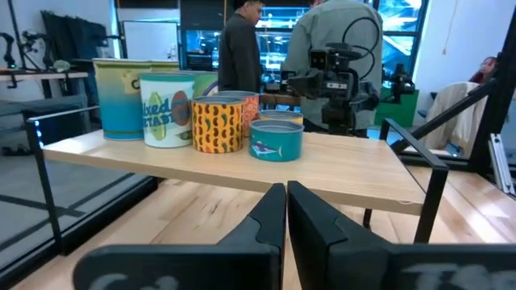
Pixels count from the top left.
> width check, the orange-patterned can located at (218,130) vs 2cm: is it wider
Yes
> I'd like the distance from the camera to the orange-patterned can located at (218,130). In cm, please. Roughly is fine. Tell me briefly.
The orange-patterned can located at (218,130) is at a depth of 29cm.
